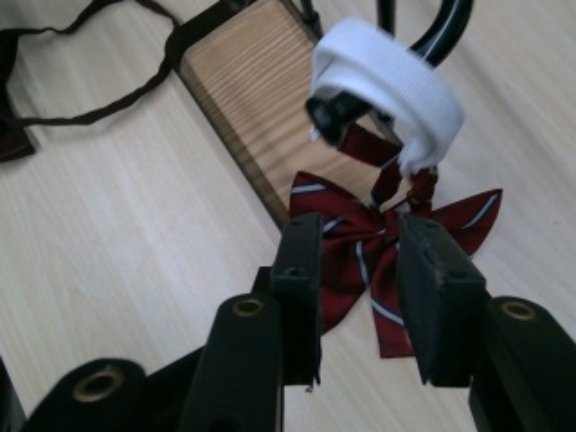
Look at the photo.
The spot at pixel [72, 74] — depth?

The depth is 13.3 in.

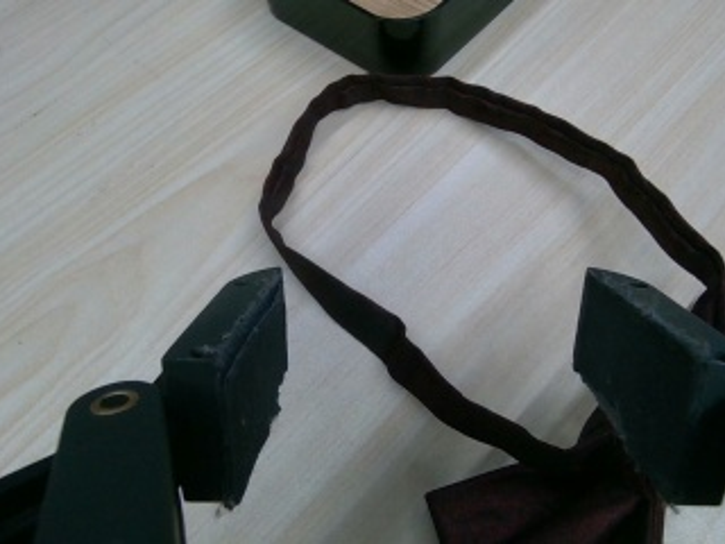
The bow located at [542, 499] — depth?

The depth is 5.0 in.

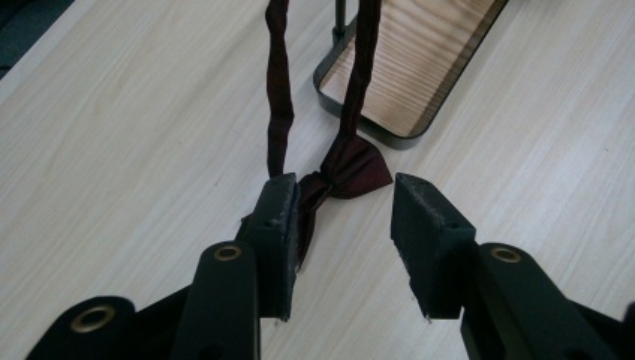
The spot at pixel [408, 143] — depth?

The depth is 9.8 in.

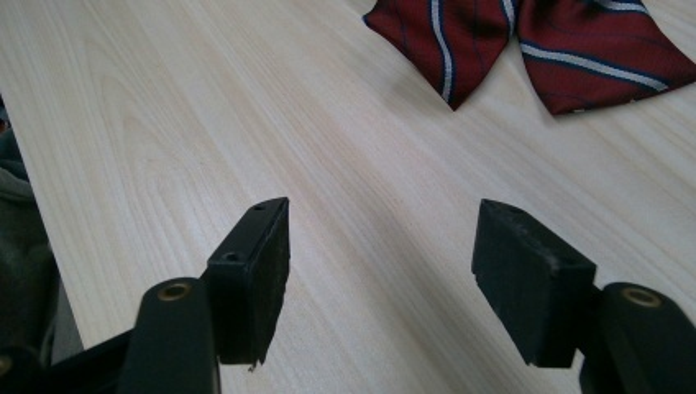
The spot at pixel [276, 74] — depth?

The depth is 8.0 in.

